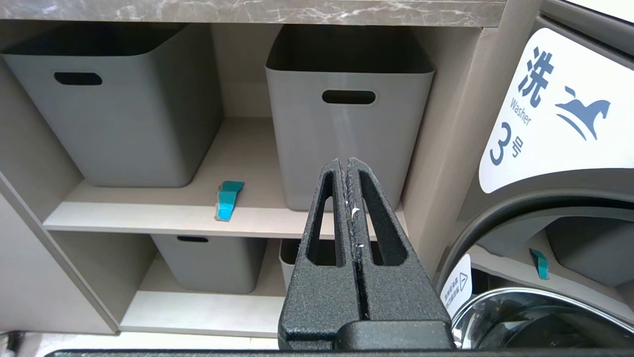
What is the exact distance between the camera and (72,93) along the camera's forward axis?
0.542m

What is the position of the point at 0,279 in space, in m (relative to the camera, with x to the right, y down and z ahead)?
(-0.702, 0.217, 0.696)

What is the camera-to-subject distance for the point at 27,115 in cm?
58.3

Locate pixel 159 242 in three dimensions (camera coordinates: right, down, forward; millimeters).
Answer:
(-397, 154, 786)

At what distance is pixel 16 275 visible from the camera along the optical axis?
27.12 inches

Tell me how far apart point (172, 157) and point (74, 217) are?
0.733 feet

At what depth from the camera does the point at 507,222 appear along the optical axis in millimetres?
319

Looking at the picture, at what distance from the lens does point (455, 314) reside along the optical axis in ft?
1.298

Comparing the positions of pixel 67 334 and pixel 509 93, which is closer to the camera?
pixel 509 93

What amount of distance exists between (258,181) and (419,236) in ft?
1.189

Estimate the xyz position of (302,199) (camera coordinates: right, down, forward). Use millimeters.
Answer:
(-34, 38, 634)

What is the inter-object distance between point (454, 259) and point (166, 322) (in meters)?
0.806

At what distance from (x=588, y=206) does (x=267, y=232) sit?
50.0 centimetres

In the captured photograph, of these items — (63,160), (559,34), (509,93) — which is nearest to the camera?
(559,34)

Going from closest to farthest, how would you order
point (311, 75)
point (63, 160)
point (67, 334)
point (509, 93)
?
point (509, 93), point (311, 75), point (63, 160), point (67, 334)

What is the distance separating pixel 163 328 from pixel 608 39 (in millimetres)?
1031

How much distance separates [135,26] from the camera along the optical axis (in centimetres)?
74.2

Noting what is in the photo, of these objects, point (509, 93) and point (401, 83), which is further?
point (401, 83)

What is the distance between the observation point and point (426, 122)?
0.527 metres

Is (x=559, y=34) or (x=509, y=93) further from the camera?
(x=509, y=93)

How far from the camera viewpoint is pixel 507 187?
30.0 centimetres

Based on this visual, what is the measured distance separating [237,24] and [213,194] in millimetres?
408

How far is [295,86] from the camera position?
0.473 metres
